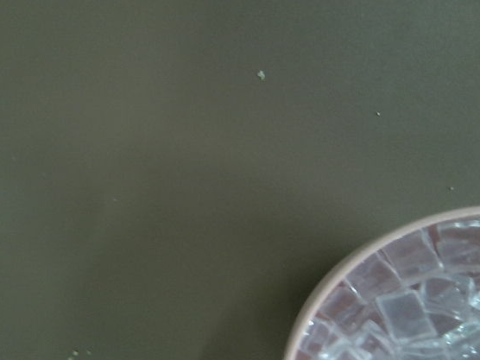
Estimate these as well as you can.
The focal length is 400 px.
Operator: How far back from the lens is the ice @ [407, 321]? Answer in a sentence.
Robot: It's about 20.6 centimeters away.
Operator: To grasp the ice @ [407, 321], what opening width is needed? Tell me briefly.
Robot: Looks like 2.1 centimeters.
